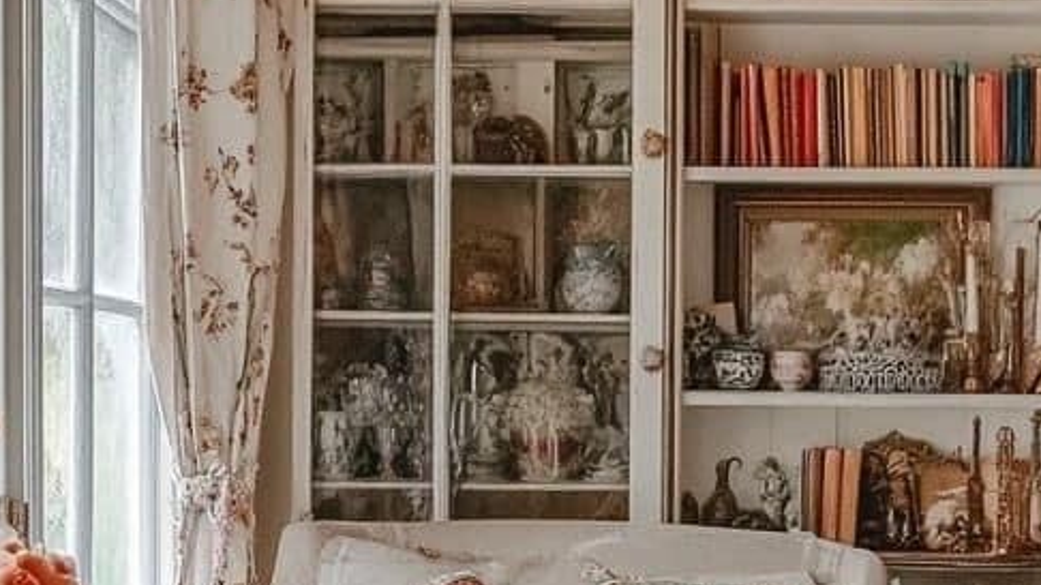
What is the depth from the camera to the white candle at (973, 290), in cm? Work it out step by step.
Edge pixels: (973, 247), (972, 335)
Real span across the view ≈ 17.0 cm
Apparent span = √((973 - 972)² + (335 - 247)²) = 88 px
Focal length ≈ 2230 px
Distance = focal length × real span / apparent span = 2230 × 17.0 / 88 = 430.8 cm
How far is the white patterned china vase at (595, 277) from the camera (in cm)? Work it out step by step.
Edge pixels: (591, 238), (591, 314)
Real span across the view ≈ 14.3 cm
Apparent span = 314 - 238 = 76 px
Distance = focal length × real span / apparent span = 2230 × 14.3 / 76 = 419.6 cm
